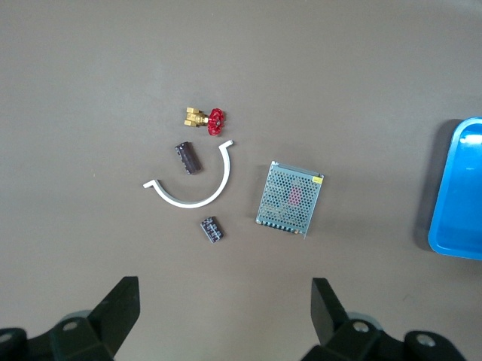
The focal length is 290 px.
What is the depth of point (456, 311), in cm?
61.0
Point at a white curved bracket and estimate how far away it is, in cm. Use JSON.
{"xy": [154, 183], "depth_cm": 58.2}
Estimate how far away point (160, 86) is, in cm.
57.3
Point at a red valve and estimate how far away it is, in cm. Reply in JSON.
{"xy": [216, 118], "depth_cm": 53.8}
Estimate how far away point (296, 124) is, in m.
0.570
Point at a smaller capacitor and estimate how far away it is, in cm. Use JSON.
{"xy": [184, 150], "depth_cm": 56.6}
